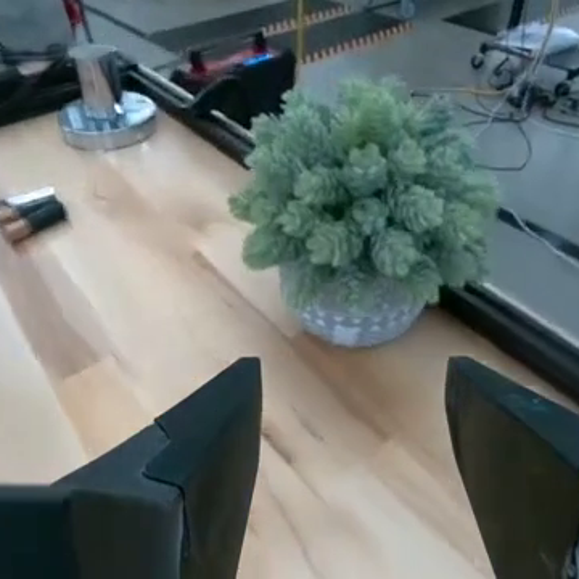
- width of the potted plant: 128 millimetres.
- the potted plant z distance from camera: 248 millimetres.
